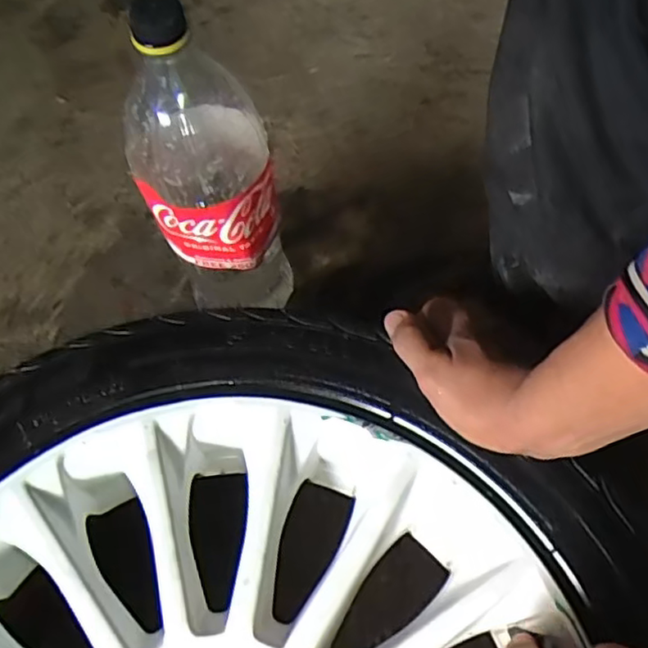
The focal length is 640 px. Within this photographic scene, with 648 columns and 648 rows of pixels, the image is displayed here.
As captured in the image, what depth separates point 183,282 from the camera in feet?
2.166

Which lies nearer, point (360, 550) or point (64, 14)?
point (360, 550)

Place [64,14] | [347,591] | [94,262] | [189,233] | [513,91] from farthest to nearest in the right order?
1. [64,14]
2. [94,262]
3. [189,233]
4. [347,591]
5. [513,91]

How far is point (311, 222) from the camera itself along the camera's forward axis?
2.343ft

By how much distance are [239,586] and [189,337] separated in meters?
0.160

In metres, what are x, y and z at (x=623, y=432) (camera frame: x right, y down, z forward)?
(0.151, 0.055, 0.322)

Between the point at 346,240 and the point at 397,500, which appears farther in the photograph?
the point at 346,240

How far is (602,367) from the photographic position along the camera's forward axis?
0.977 ft

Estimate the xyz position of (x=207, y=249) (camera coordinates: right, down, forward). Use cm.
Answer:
(-8.7, -5.5, 48.0)

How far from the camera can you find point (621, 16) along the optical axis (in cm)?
24.2

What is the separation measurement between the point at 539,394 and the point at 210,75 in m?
0.277

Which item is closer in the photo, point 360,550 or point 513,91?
point 513,91

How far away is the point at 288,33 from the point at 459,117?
25.5 cm

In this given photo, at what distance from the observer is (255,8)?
33.28 inches

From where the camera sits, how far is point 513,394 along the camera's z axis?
35.3 cm

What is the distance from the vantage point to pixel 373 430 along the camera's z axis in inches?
16.06

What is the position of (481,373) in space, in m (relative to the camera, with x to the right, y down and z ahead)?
(0.090, 0.028, 0.366)

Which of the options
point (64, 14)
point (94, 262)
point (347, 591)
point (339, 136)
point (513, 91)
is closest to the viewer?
point (513, 91)

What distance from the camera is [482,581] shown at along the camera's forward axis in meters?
0.369

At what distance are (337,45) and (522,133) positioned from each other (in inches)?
20.73

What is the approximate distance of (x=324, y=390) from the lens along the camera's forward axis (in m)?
0.414

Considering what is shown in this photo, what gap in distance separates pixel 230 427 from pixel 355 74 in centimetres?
53.6

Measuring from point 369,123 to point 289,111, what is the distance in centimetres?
10.4
